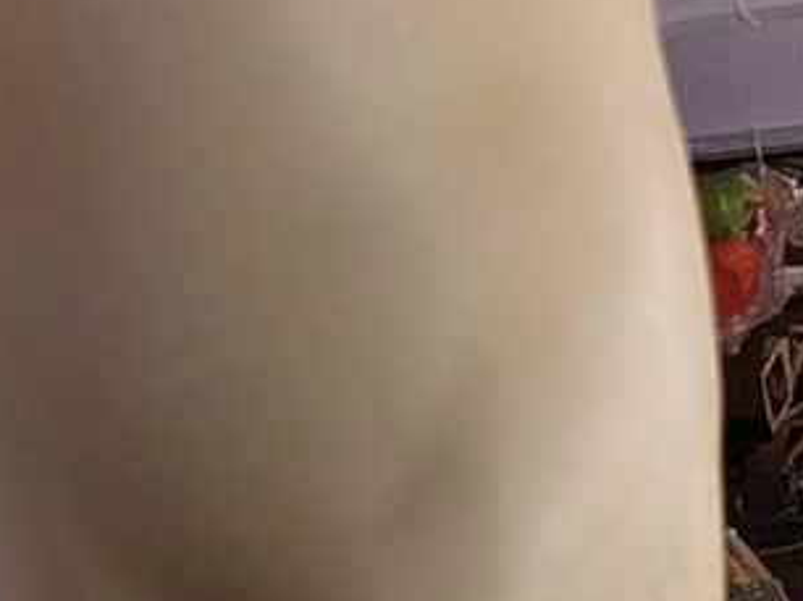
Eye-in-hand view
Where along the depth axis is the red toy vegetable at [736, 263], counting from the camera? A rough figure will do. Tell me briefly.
Somewhere near 87 cm.
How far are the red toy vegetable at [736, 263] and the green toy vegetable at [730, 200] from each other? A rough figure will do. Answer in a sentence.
The distance is about 7 cm.
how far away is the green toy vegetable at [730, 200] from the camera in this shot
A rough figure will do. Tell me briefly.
Estimated at 85 cm.
